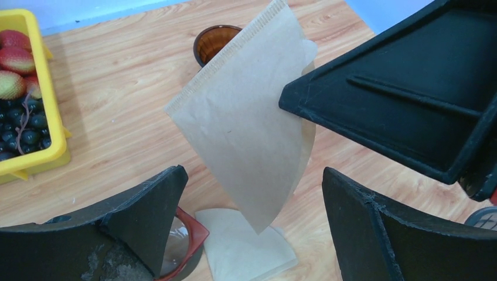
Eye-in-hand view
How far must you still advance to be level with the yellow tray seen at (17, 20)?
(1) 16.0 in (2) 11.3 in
(2)
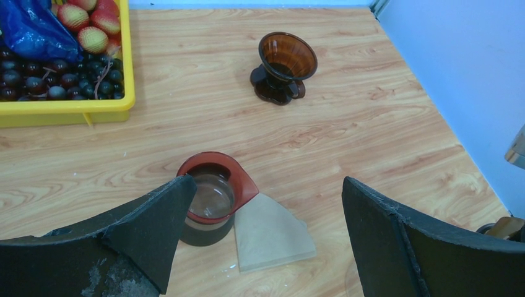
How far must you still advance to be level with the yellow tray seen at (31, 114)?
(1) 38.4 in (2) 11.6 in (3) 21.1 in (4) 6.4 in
(4)
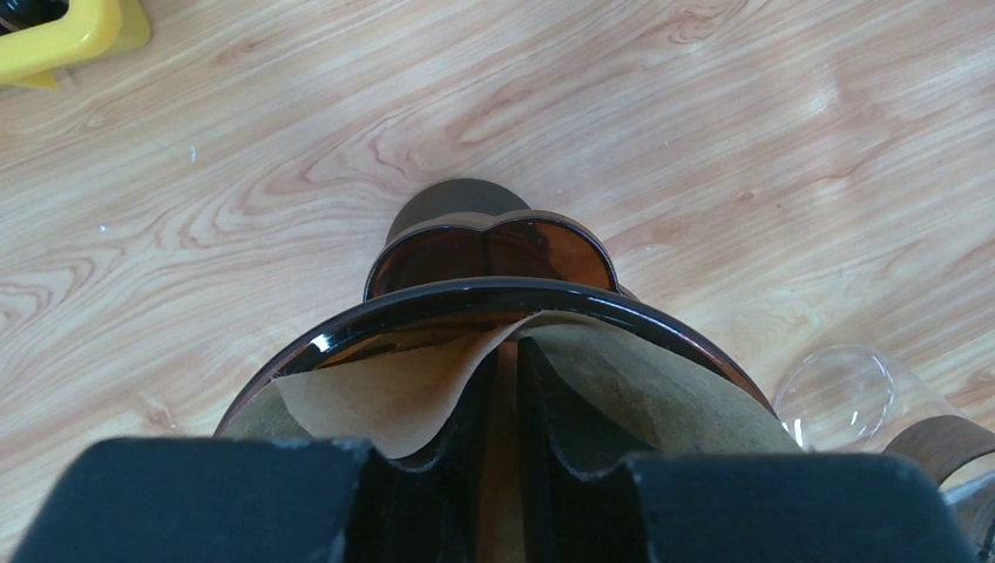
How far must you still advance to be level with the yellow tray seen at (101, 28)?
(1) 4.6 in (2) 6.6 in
(1)
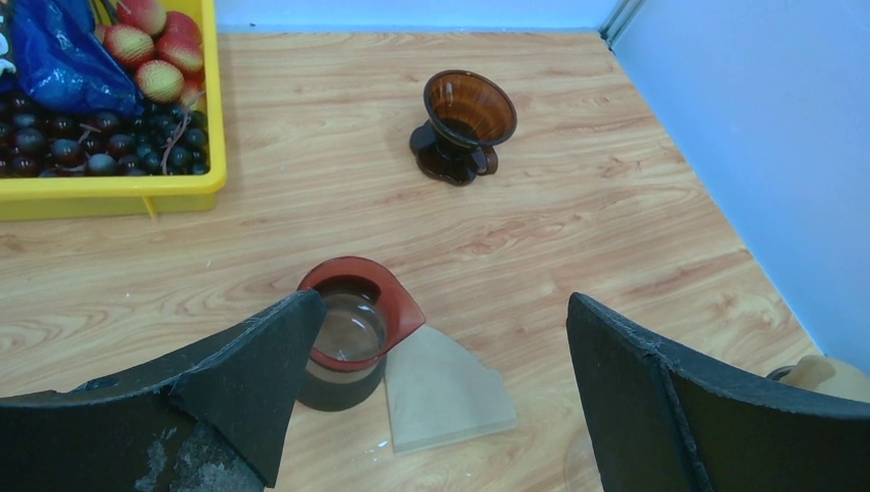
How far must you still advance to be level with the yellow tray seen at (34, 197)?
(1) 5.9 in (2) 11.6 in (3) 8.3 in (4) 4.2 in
(1)
